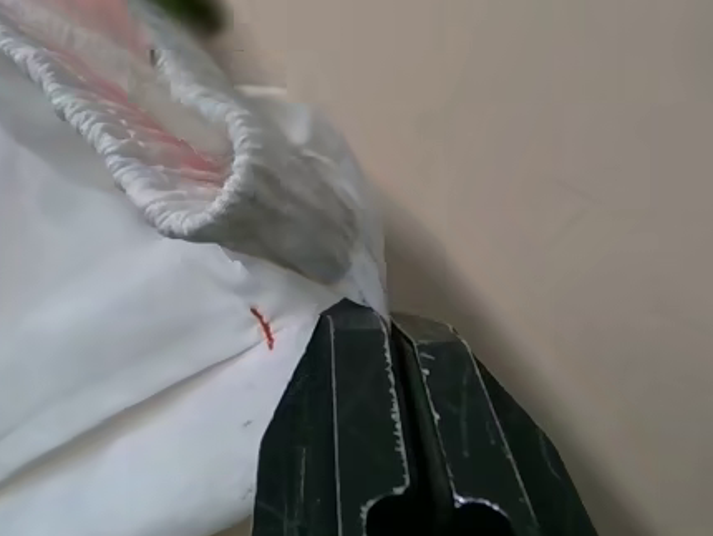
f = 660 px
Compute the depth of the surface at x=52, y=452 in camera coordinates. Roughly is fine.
The surface at x=52, y=452 lies at roughly 6 inches from the camera.

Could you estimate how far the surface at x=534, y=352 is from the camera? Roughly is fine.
The estimated depth of the surface at x=534, y=352 from the camera is 6 inches.

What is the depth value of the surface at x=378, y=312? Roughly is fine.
The surface at x=378, y=312 is at a depth of 3 inches.

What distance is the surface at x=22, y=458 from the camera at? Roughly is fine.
From the lens, the surface at x=22, y=458 is about 6 inches away.

